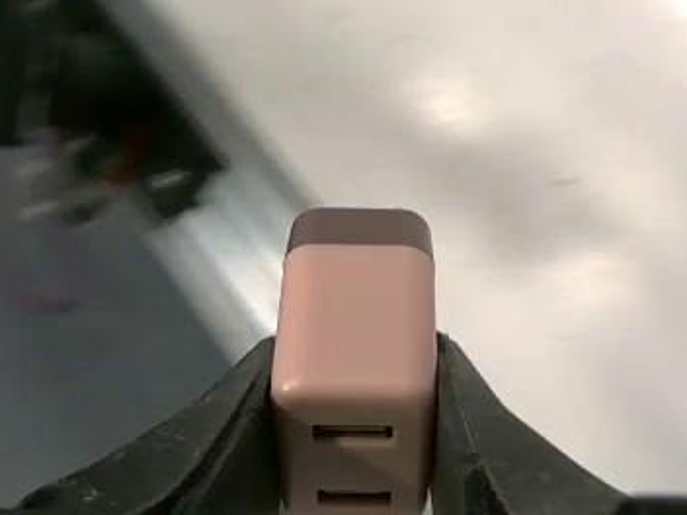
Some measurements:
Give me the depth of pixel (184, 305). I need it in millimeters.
Roughly 507 mm.

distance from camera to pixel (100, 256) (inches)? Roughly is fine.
I'd estimate 22 in.

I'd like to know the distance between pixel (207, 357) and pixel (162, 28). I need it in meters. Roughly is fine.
My estimate is 0.22 m.

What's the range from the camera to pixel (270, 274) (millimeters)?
465 mm.

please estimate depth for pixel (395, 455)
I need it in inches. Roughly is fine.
Depth: 5 in.

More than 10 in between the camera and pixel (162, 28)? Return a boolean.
True

